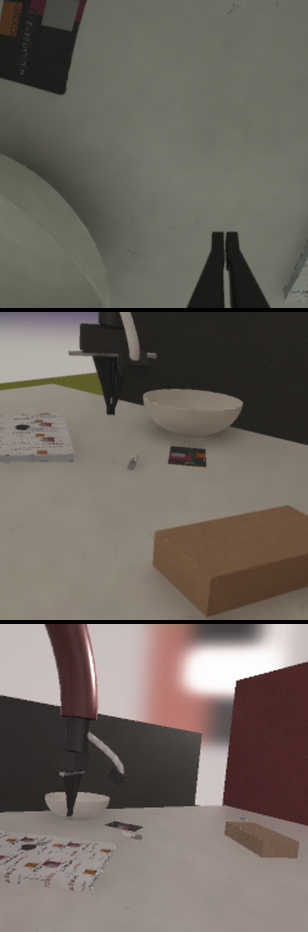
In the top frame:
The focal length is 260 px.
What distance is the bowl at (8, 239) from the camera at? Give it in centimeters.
~20.1 cm
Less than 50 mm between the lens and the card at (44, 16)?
No
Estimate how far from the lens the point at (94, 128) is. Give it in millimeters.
~138 mm
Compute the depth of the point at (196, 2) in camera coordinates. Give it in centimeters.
~9.8 cm
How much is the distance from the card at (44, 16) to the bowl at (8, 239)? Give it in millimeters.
~185 mm
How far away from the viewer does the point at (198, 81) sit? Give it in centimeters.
~11.5 cm
